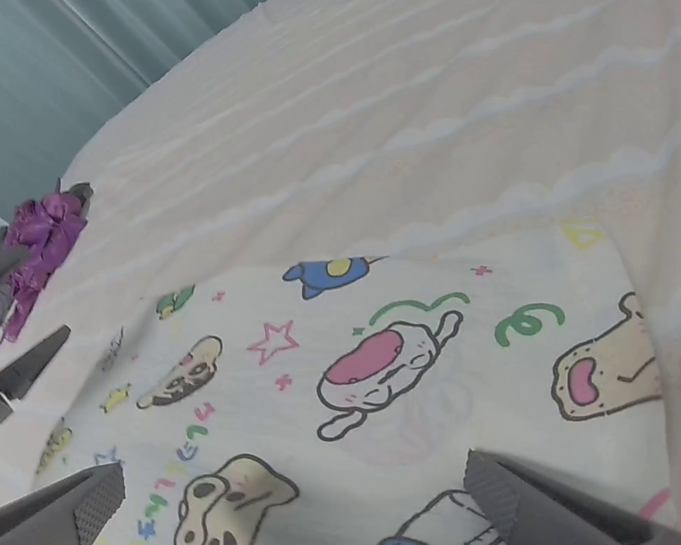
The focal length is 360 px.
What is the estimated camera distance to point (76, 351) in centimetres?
30.3

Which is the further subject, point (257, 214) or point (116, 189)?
point (116, 189)

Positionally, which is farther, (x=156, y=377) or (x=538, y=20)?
(x=538, y=20)

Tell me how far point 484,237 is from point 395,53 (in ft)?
0.761

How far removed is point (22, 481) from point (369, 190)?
398mm

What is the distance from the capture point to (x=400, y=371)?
118 millimetres

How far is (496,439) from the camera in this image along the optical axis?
0.288 ft

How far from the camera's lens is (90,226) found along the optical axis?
20.55 inches

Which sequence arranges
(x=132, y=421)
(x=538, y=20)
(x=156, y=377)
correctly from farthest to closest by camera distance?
(x=538, y=20), (x=156, y=377), (x=132, y=421)

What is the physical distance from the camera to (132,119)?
2.973ft

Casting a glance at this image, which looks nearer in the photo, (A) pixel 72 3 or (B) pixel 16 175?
(A) pixel 72 3

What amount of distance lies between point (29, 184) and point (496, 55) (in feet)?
8.117

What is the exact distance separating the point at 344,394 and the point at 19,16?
197.7 cm

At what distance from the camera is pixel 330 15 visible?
482 mm

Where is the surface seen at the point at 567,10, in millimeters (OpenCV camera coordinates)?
(182, -200, 225)

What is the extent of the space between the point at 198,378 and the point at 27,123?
6.999ft

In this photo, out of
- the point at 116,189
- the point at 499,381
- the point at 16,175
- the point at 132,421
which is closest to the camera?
the point at 499,381

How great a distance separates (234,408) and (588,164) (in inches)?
7.64

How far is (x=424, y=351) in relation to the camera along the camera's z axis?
0.393 feet

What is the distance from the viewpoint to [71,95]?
133.5 cm

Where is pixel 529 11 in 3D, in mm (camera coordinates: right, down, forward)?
(161, -211, 247)

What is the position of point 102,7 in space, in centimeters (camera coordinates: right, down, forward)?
(-91.5, -109.6, 107.5)

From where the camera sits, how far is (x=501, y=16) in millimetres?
260
